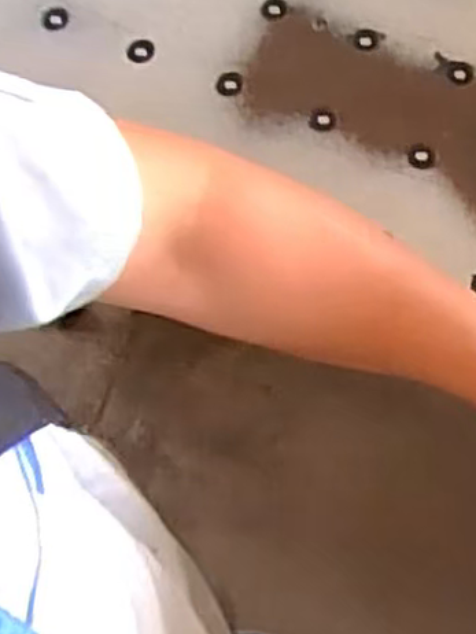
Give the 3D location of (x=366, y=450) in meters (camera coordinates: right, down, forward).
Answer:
(0.217, 0.222, 1.597)

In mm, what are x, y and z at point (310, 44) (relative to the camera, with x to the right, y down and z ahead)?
(55, -208, 705)

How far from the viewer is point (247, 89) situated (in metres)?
0.70

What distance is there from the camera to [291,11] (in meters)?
0.72

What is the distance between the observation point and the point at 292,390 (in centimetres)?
164.0

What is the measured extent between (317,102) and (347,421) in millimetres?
999

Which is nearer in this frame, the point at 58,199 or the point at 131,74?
the point at 58,199

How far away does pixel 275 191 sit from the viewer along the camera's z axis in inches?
19.18

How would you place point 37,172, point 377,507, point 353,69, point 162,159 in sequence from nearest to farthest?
point 37,172
point 162,159
point 353,69
point 377,507

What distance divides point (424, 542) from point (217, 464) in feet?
1.18

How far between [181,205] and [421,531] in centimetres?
120.6

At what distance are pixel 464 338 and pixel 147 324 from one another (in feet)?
3.96

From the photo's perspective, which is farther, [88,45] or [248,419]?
[248,419]

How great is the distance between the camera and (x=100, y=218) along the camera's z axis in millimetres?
412

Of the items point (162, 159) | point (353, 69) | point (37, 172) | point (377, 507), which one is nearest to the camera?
point (37, 172)

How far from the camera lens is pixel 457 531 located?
1.55 metres

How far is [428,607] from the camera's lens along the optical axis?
1.52 meters

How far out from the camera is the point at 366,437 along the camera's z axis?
1.60 metres

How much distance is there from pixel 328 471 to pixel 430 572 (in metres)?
0.23

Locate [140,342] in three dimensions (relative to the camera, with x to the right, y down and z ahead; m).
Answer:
(-0.167, 0.042, 1.667)

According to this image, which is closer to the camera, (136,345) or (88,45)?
(88,45)

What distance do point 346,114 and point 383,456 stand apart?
3.287 ft

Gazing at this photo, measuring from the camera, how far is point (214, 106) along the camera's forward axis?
70.2cm
